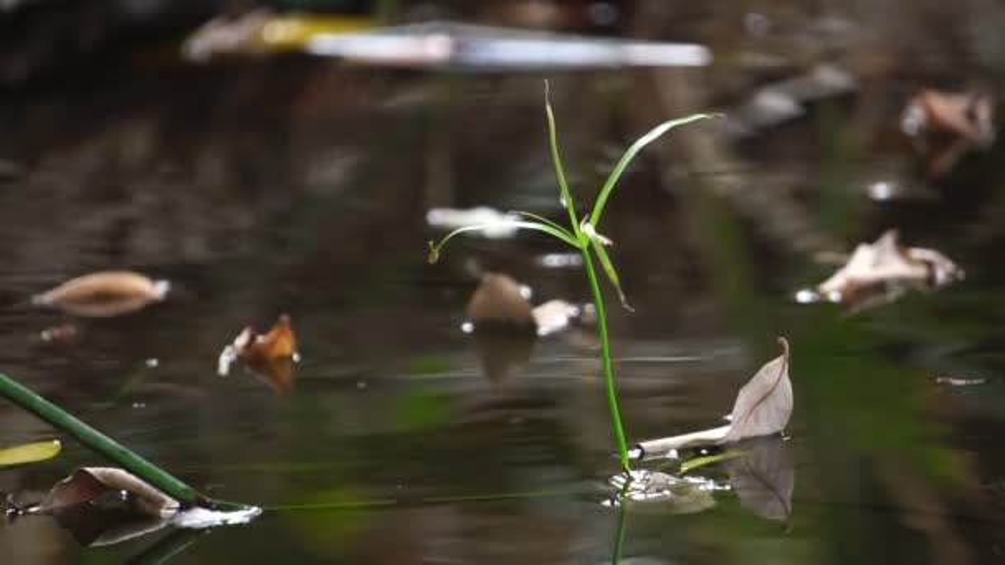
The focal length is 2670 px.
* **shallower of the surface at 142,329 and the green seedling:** the green seedling
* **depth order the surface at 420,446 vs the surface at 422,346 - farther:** the surface at 422,346
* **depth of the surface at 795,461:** 766 mm
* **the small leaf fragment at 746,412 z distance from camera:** 786 mm
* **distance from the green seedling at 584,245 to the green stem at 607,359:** 33 mm
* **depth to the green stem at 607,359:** 744 mm
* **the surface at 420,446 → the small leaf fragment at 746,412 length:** 97 mm
